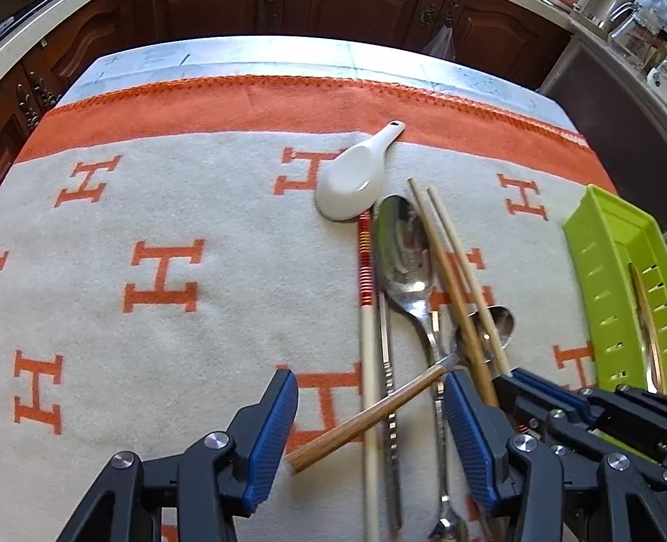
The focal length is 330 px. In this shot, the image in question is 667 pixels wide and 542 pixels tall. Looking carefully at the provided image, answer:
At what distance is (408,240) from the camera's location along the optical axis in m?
0.176

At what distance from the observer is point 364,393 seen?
0.503 ft

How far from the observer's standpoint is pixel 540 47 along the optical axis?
0.644 metres

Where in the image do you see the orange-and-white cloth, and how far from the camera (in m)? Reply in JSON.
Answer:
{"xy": [151, 198], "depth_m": 0.193}

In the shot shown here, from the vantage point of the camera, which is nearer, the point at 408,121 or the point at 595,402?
the point at 595,402

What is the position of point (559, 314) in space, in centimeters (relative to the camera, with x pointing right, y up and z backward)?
(15.8, -2.8, -19.4)

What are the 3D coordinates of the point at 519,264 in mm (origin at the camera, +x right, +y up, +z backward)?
(129, 6, -208)

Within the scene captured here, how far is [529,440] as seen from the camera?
6.8cm

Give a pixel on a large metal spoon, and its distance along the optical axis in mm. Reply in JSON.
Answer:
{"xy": [403, 252], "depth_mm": 175}

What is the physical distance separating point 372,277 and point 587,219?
18.2 centimetres

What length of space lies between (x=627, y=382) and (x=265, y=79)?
37.1 centimetres

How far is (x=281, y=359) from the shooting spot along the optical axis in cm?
15.9

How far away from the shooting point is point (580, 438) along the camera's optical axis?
0.084 m

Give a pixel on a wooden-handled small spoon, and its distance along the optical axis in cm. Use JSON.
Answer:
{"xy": [368, 423], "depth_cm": 14.1}

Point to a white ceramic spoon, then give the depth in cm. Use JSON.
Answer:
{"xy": [352, 181], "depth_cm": 19.9}

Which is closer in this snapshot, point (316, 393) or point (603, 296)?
point (316, 393)

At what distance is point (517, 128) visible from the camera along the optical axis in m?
0.298

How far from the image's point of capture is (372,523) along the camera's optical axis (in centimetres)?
12.2

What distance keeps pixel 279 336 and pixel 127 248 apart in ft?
0.359

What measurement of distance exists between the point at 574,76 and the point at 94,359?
1.037m

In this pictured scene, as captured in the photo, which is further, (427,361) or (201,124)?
(201,124)
